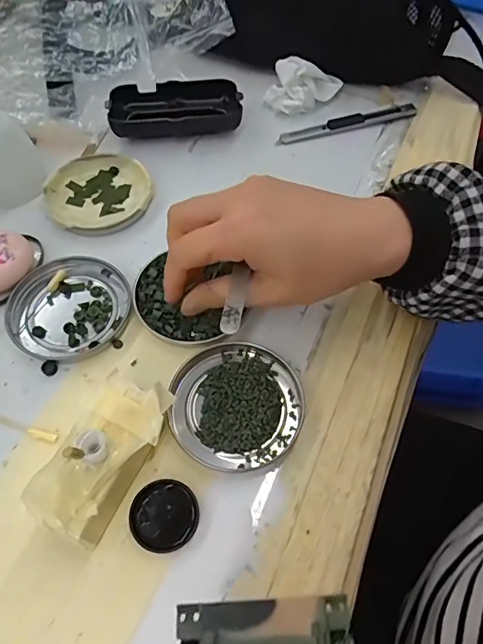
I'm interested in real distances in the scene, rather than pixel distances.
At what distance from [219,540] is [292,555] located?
3.9 cm

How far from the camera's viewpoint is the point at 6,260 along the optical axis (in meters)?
0.319

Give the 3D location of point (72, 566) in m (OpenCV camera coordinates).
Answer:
(-0.086, 0.125, 0.245)

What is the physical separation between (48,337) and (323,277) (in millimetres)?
182

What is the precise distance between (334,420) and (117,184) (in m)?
0.250

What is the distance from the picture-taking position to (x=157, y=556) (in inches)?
9.76

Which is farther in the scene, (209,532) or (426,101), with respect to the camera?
(426,101)

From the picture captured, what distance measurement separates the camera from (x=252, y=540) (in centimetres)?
25.3

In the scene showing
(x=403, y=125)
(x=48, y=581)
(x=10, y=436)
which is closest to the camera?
(x=48, y=581)

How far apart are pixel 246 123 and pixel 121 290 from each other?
7.79 inches

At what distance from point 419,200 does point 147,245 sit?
19.0cm

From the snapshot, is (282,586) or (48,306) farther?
(48,306)

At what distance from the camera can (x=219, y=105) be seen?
429mm

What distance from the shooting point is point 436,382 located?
3.318 feet

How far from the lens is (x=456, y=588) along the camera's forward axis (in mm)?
287

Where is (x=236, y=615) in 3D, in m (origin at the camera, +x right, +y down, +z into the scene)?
(-0.001, 0.073, 0.119)

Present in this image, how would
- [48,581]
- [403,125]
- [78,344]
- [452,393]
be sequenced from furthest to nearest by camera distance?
[452,393] > [403,125] > [78,344] > [48,581]

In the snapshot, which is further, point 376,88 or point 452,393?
point 452,393

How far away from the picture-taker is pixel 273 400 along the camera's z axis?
0.287 metres

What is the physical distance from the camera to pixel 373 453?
0.278 meters

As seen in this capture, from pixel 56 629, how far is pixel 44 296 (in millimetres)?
197

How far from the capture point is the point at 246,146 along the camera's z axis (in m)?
0.416

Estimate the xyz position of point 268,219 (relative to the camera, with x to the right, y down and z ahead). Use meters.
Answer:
(0.014, -0.053, 0.249)
